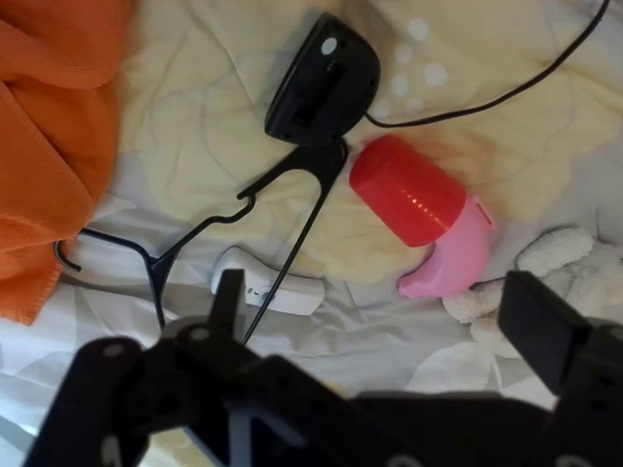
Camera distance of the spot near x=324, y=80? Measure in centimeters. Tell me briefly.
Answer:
35.7 cm, roughly.
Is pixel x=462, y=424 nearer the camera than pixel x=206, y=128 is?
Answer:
yes
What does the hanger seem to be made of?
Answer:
It seems to be made of plastic.
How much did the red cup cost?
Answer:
The photo can't show what the cup cost, so I can't tell.
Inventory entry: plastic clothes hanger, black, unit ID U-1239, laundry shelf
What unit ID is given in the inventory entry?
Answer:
U-1239
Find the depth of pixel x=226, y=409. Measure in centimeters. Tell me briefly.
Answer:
9.7 cm, roughly.
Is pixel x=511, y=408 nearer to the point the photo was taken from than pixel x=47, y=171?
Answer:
yes
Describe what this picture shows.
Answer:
Seen from above past dark gripper parts, a rumpled, pale patterned sheet holds an orange cloth, a black hanger, a black device with a cord, a red cup, a pink curved item, a white object and something fluffy.
